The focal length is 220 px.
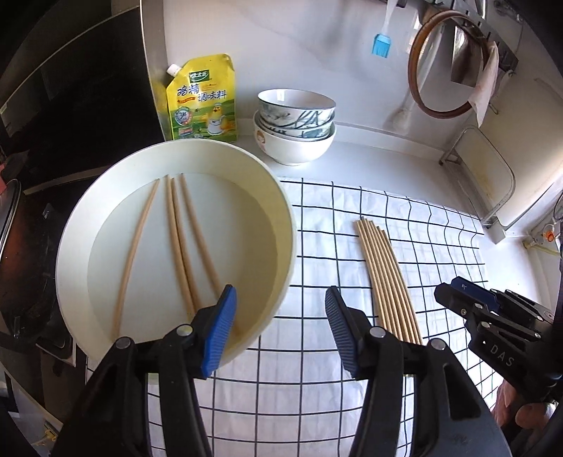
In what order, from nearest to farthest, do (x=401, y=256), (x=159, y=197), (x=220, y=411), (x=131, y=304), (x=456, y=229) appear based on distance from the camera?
(x=220, y=411) < (x=131, y=304) < (x=159, y=197) < (x=401, y=256) < (x=456, y=229)

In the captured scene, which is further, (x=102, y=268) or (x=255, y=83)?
(x=255, y=83)

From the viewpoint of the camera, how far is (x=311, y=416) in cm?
17.4

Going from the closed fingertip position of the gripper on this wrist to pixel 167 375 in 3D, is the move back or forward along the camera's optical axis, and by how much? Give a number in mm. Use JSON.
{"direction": "back", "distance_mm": 79}

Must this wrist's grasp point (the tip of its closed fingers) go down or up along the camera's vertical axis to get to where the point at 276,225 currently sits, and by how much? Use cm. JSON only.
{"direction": "up", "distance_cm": 4.7}

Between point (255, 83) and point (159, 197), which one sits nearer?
point (159, 197)

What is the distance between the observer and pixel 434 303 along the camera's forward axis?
0.256m

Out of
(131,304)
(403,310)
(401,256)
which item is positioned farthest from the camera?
(401,256)

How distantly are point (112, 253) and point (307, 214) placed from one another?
0.276m

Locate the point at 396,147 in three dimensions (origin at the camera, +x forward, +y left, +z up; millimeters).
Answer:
(433, -273, 212)

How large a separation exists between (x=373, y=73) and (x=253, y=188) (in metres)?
0.320

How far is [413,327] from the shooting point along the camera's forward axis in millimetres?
232

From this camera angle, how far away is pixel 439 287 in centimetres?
14.4

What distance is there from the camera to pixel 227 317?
99mm

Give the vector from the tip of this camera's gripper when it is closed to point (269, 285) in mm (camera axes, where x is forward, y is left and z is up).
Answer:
(95, 12, -19)

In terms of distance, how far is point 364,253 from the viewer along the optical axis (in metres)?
0.284

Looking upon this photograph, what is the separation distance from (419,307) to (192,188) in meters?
0.366

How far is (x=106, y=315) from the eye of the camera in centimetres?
17.8

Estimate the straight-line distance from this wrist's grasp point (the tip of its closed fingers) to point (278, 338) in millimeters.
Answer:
119

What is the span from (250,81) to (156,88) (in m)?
0.162

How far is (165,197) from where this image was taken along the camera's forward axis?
0.268m

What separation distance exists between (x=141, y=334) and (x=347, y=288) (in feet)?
0.817

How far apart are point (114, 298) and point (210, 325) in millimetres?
203

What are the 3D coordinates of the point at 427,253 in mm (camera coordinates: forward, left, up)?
(300, -242, -30)

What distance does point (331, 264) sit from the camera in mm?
273

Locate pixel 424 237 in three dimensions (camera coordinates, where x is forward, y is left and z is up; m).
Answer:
(0.316, -0.247, -0.003)

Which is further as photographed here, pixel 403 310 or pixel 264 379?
pixel 403 310
